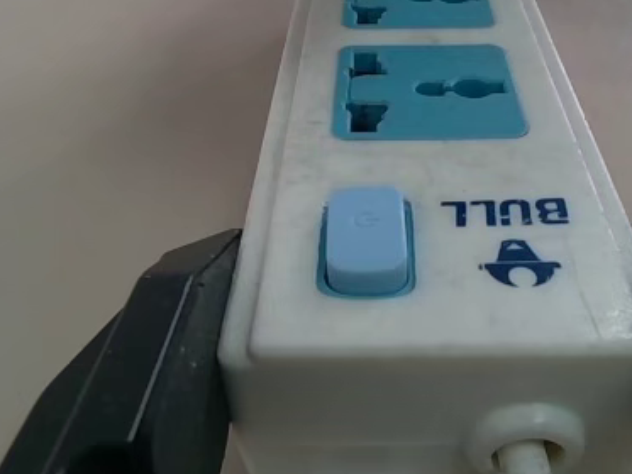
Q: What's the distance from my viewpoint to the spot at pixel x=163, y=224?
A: around 150 millimetres
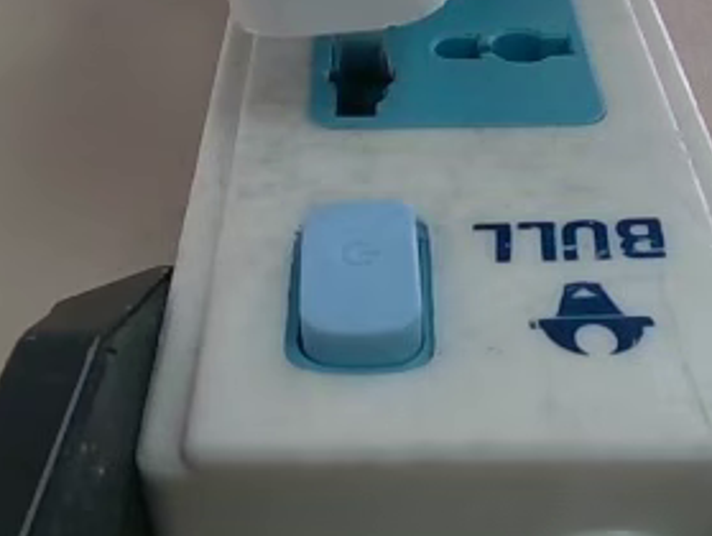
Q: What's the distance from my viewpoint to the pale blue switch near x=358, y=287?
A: around 87 millimetres
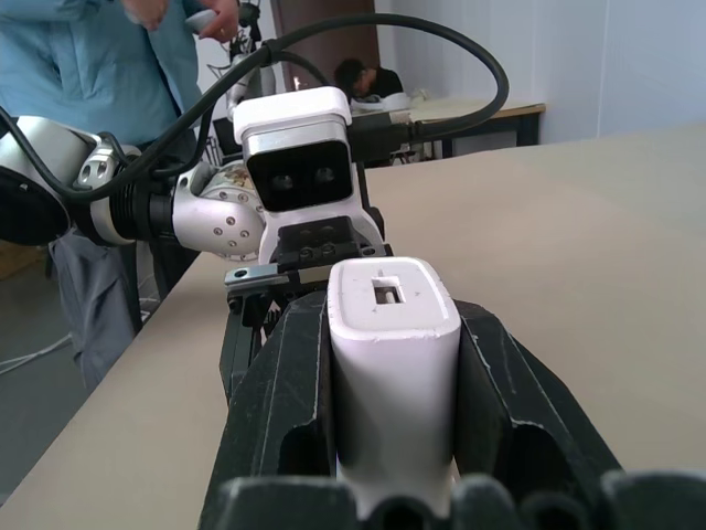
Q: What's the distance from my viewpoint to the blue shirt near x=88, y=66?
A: around 858 millimetres
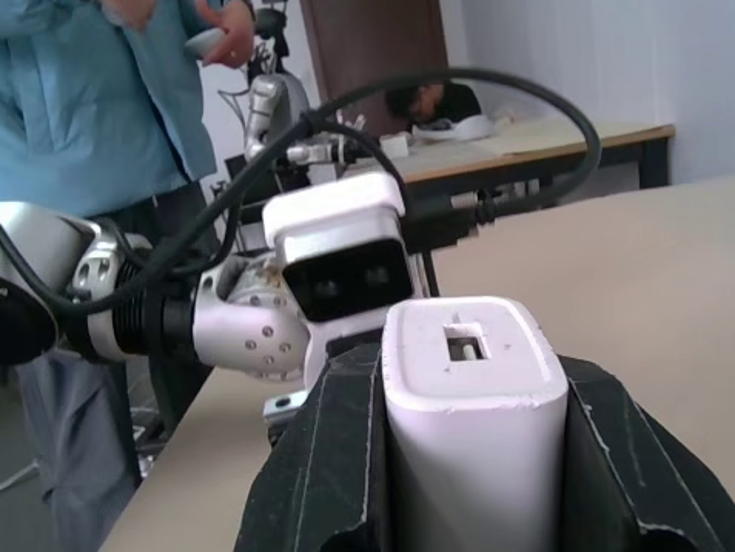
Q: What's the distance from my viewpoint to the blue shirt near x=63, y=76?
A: around 939 millimetres
